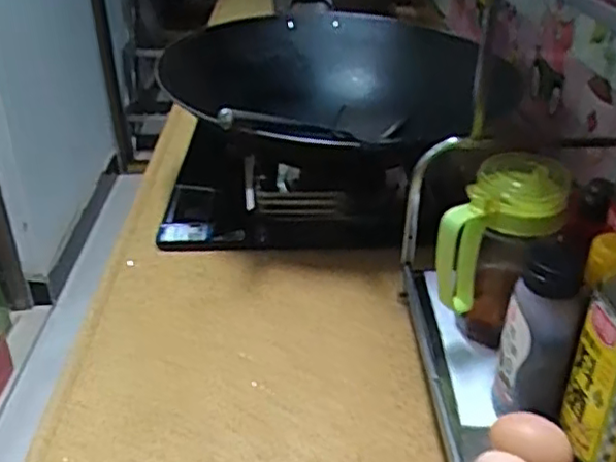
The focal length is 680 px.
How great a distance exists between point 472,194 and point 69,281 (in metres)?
1.47

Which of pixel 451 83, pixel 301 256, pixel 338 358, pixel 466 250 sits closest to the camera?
pixel 466 250

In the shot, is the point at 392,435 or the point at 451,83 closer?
the point at 392,435

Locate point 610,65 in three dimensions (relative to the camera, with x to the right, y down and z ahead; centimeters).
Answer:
(32.1, -17.6, 71.7)

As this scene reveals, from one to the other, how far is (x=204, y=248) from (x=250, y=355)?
0.19 metres

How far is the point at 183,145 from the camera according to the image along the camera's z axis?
967 mm

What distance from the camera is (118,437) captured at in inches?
21.89

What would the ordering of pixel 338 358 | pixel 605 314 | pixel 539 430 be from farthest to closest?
pixel 338 358
pixel 539 430
pixel 605 314

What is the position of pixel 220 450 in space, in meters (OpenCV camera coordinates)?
(-0.070, 0.174, 0.541)

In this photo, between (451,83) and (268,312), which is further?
(451,83)

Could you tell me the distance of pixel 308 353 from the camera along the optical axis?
0.65m

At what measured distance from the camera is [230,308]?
0.71m

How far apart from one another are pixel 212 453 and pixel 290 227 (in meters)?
0.36

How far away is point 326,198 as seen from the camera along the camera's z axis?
2.744ft

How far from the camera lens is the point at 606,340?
41.9 centimetres

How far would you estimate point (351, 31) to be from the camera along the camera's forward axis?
99.7 centimetres

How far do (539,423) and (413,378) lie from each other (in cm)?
14.9

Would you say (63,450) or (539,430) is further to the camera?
(63,450)

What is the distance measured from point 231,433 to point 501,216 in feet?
0.92

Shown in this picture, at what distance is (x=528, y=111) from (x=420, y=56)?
16.2cm

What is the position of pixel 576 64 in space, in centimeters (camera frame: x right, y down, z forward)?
(32.8, -20.4, 82.6)

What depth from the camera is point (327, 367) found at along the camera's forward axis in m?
0.63

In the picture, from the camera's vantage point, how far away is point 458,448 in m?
0.49
